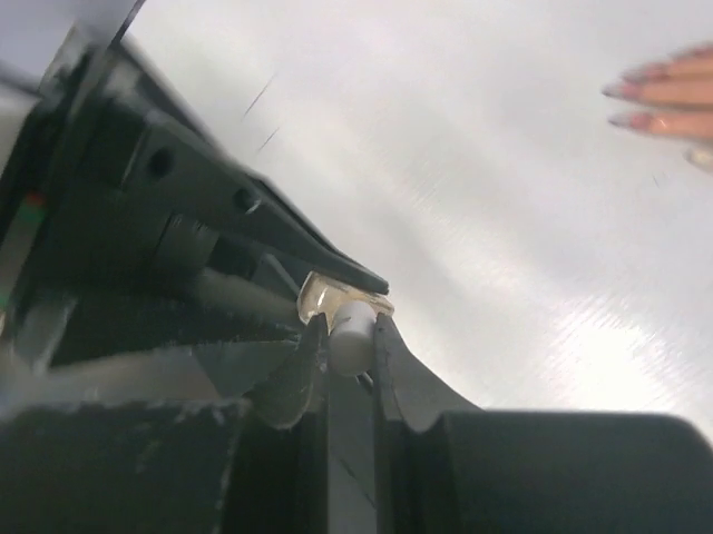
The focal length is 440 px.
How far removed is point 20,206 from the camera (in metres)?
0.10

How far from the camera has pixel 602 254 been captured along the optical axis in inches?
12.07

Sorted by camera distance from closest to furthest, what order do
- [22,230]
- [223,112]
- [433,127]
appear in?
[22,230] → [433,127] → [223,112]

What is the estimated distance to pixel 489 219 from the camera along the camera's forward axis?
33.7cm

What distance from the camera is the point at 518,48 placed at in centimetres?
33.1

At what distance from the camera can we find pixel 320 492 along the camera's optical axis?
76mm

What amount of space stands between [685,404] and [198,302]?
316mm

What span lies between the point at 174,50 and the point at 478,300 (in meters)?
0.42

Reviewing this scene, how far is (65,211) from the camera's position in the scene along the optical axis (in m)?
0.10

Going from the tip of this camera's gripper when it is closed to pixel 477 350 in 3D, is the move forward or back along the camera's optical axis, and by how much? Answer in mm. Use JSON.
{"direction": "forward", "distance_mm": 190}

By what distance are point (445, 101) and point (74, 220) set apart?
1.018 ft

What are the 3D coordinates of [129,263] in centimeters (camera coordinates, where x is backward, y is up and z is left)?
(-13.3, 0.3, 7.0)

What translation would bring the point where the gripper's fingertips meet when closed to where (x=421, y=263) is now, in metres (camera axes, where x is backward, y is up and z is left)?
(-0.208, 0.026, -0.054)

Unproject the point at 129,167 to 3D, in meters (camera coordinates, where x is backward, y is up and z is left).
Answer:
(-0.103, 0.025, 0.055)

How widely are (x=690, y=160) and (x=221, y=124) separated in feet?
1.31

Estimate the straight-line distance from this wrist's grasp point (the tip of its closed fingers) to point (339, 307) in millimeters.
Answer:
15

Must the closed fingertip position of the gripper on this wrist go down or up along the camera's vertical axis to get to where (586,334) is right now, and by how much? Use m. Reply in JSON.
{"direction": "down", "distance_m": 0.027}

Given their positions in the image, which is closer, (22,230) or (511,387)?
(22,230)

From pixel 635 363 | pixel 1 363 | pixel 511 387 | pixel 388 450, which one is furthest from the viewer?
pixel 1 363

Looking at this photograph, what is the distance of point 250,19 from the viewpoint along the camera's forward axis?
43.1cm

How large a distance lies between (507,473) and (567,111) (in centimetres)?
34.6

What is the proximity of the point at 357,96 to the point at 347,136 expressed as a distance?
0.118 feet

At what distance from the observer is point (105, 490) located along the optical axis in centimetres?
3.0

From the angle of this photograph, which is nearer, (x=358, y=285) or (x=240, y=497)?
(x=240, y=497)

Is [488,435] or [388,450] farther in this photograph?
[388,450]

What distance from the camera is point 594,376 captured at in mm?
307

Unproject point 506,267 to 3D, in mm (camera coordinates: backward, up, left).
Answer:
(-332, 4, -113)
